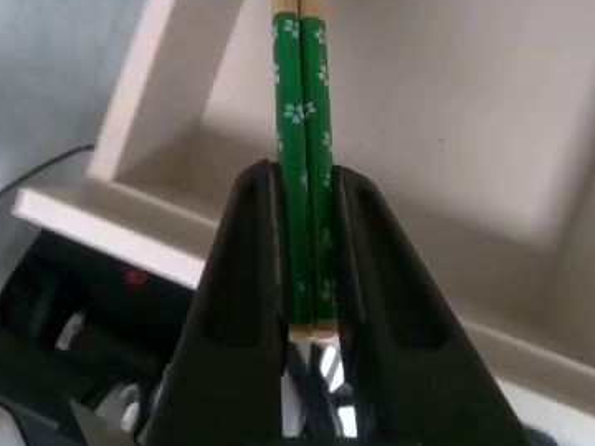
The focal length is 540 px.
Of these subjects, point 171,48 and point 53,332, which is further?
point 53,332

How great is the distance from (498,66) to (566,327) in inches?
8.55

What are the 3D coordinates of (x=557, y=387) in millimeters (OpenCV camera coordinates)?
(146, 92, 317)

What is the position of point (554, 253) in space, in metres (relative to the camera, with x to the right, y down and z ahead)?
(0.210, 0.025, 0.457)

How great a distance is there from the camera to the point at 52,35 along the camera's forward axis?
2.876 ft

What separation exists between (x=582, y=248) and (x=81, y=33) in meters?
0.805

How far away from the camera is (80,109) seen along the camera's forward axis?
875mm

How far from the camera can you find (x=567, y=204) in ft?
1.478

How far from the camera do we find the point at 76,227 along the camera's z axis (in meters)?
0.307

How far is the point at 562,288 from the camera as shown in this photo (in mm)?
429

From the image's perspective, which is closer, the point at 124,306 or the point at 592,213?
the point at 592,213

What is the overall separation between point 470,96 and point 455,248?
13.0 centimetres

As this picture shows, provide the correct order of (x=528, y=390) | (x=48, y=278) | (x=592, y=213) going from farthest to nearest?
(x=48, y=278) > (x=592, y=213) > (x=528, y=390)

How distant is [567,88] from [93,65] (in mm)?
716

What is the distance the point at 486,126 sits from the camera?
1.516ft

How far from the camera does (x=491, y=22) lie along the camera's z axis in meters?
0.460

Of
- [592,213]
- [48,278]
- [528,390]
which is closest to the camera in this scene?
[528,390]

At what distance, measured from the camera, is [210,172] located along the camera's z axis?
0.481 m

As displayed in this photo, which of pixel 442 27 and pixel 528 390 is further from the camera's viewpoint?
pixel 442 27

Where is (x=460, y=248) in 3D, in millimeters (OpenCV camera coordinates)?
(136, 21, 467)

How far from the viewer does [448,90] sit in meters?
0.465

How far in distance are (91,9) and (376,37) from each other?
0.604m

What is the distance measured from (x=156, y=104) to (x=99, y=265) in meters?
0.359
